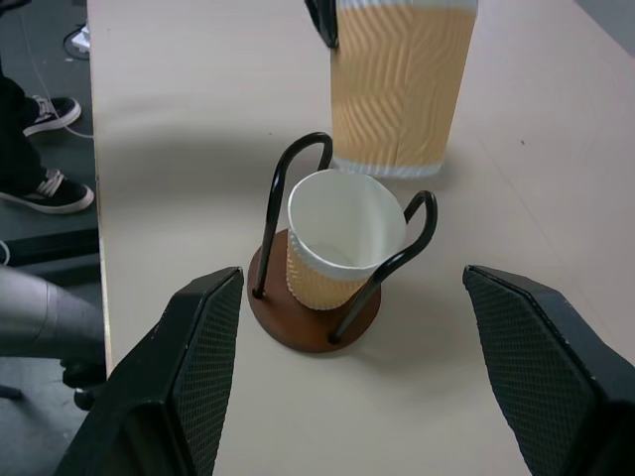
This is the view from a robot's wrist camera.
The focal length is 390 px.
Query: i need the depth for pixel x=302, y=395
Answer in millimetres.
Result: 264
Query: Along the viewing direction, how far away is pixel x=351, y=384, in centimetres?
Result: 27.4
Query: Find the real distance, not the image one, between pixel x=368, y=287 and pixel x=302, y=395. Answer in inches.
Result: 3.8
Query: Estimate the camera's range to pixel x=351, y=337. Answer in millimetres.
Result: 285
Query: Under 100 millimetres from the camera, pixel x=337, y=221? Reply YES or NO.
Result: NO
